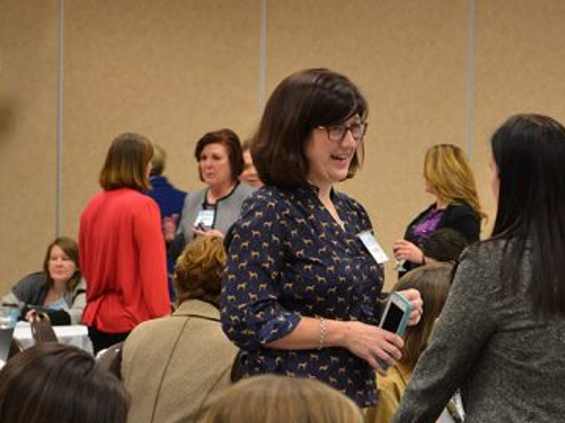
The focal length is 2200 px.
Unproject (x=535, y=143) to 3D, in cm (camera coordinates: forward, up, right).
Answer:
(435, 14, 50)

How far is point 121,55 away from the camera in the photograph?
16.9m

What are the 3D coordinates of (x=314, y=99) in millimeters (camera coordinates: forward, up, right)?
(4895, 250, 72)

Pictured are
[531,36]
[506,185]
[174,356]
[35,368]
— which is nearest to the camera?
[35,368]

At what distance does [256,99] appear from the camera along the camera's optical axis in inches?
655

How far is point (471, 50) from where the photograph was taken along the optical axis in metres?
15.9

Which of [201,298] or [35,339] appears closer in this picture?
[201,298]

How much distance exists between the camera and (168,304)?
10531mm

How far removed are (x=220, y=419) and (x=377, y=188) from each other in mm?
13018

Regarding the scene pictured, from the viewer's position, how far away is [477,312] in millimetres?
4357

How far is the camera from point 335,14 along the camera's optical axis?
16311mm

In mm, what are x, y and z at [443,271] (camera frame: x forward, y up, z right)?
(5955, -164, 436)

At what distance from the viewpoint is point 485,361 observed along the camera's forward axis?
4.43 metres

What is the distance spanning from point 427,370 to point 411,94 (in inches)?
456

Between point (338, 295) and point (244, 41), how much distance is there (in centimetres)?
1180

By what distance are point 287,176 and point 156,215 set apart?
18.2 feet

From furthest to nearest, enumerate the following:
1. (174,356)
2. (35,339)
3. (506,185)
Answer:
(35,339), (174,356), (506,185)

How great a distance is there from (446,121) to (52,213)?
330cm

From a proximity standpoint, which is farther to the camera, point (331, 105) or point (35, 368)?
point (331, 105)

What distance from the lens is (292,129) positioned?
16.1 feet

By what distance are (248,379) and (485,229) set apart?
11.4 meters

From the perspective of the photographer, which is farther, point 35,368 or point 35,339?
point 35,339

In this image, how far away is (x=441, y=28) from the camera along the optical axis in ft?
52.4
